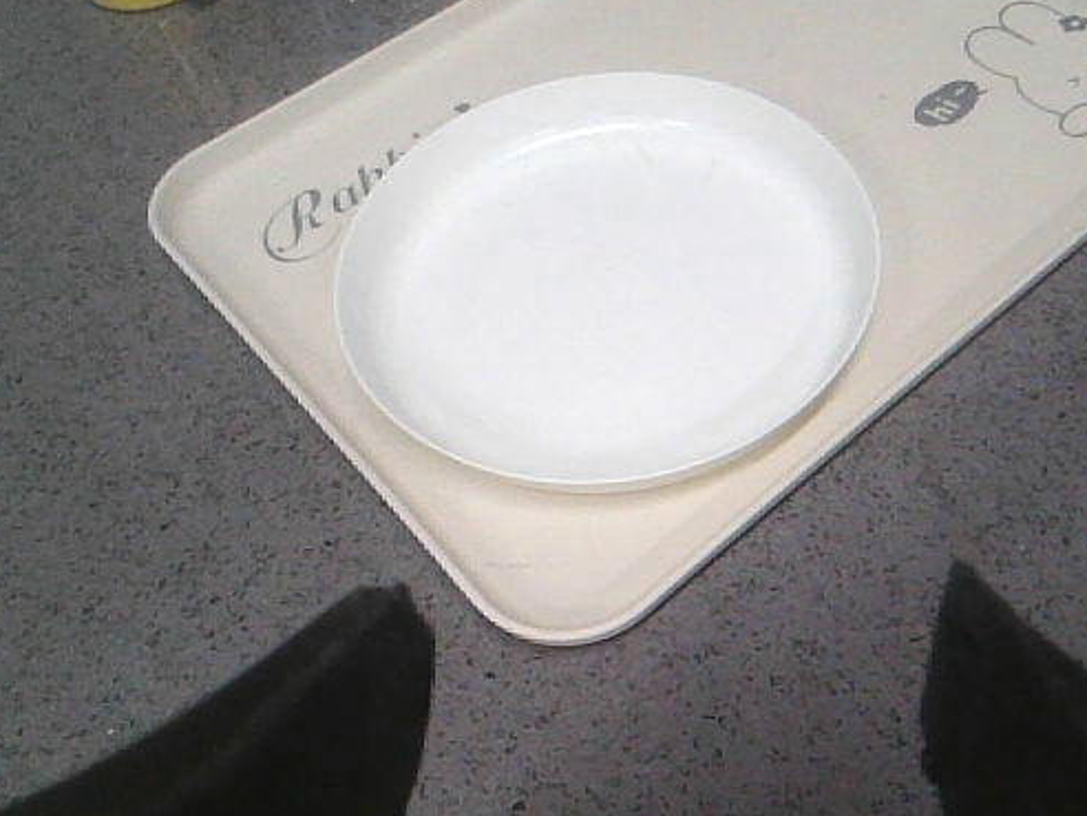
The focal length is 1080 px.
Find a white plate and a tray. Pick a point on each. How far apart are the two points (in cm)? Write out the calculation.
White plate: pixel (610, 279), depth ≈ 38.0 cm
Tray: pixel (1008, 87), depth ≈ 42.6 cm
Gap in the image plane ≈ 17.3 cm
Depth gap = 42.6 − 38.0 = 4.6 cm
Total distance = √(gap in the image plane² + depth gap²) = √(17.3² + 4.6²) = 17.9 cm
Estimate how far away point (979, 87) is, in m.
0.428
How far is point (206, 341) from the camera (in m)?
0.383
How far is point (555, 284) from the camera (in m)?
0.381
